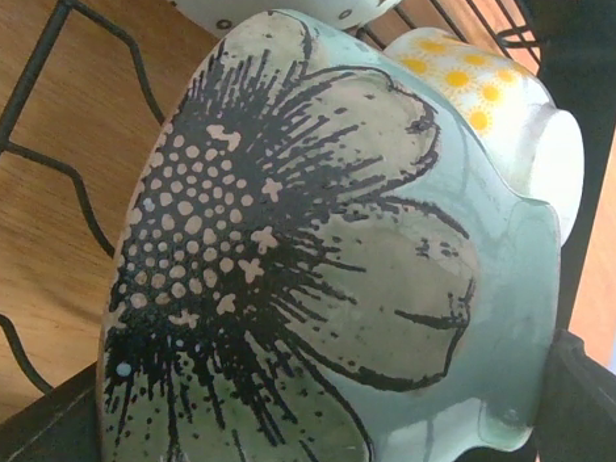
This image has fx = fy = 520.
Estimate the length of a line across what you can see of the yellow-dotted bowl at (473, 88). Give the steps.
True span ≈ 8.8 cm
Edges: (426, 28), (581, 196)
Span in the image = √((581 - 426)² + (196 - 28)²) = 229 px
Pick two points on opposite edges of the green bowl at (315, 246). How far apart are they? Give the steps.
True span ≈ 7.1 cm
Edges: (121, 243), (553, 325)
Span in the image = √((553 - 121)² + (325 - 243)²) = 440 px
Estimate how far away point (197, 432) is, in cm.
7.0
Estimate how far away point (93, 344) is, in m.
0.152
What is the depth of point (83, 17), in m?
0.140
